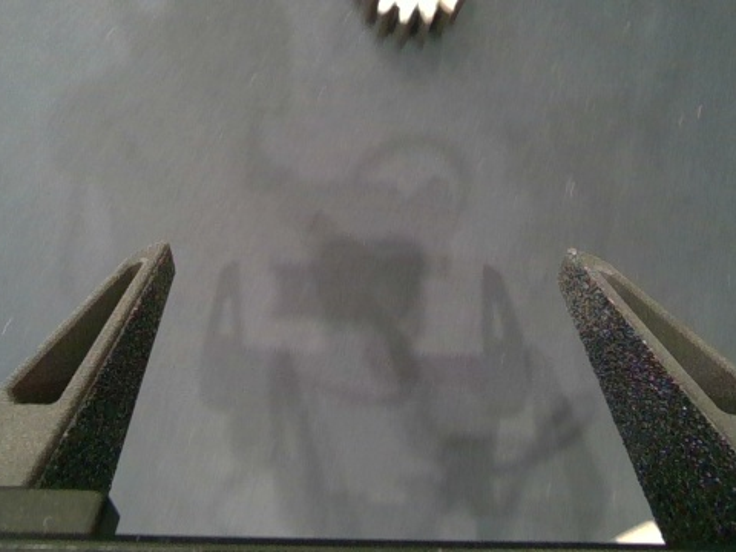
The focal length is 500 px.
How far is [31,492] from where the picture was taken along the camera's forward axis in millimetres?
58

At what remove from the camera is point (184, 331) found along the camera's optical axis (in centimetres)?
20.1

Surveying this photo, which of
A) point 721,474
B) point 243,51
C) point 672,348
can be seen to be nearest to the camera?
point 721,474

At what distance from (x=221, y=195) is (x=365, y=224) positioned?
0.195 ft

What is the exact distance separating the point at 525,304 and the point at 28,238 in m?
0.21

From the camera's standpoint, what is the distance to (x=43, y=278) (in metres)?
0.19

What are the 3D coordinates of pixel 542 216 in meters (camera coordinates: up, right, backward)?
(0.024, 0.070, -0.208)

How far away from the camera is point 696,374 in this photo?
0.304 ft

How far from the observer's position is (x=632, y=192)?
0.21 m

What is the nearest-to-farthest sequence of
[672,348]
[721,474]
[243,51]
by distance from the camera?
[721,474]
[672,348]
[243,51]

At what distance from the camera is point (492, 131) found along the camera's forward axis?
203 mm

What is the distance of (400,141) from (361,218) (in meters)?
0.03

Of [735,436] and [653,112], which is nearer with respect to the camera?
[735,436]

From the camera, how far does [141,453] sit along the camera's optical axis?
0.20 metres

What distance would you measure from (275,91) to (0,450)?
6.45 inches

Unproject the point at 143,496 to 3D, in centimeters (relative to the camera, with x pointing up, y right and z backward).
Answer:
(-9.4, -9.6, -20.5)

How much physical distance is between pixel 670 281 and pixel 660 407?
0.14 m

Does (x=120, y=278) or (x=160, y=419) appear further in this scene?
(x=160, y=419)

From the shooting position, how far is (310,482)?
210 mm

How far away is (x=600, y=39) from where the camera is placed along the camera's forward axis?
8.00 inches

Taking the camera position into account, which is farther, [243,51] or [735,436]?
[243,51]

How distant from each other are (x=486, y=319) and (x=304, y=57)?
129 millimetres

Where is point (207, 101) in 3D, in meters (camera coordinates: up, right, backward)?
(0.070, -0.064, -0.193)
